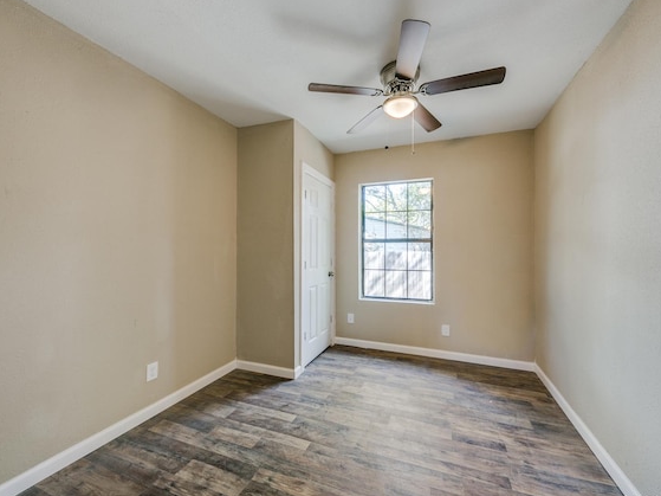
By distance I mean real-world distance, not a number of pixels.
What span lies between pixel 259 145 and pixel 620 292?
3046 mm

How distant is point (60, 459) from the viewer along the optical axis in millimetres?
1646

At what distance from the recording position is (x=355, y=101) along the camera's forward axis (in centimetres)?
236

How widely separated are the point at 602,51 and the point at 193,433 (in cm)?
361

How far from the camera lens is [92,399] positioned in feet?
5.93

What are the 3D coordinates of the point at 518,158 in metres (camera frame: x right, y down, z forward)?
(2.05, -0.97, 2.82)

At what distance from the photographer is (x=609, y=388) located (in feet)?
4.82

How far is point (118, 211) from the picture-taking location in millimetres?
1947

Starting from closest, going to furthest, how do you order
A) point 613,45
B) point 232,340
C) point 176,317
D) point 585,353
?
point 613,45 < point 585,353 < point 176,317 < point 232,340

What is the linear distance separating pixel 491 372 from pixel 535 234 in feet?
4.94

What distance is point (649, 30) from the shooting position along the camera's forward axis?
1200mm

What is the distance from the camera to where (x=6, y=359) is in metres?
1.47

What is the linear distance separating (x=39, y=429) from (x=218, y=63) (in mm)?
2444

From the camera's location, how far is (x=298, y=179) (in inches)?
110

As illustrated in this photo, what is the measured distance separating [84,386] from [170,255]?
0.98m

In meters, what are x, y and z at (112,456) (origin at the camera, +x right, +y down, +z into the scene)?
(-1.32, 1.27, 1.74)

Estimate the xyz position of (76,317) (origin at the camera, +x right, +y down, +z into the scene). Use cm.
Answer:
(-152, 42, 174)

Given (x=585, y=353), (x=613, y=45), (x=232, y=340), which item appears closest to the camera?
(x=613, y=45)

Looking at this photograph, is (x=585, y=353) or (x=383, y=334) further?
(x=383, y=334)

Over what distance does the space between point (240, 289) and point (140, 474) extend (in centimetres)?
159

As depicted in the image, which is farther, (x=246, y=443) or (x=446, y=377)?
(x=446, y=377)

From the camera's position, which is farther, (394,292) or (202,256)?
(394,292)

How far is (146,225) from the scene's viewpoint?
2.11 m
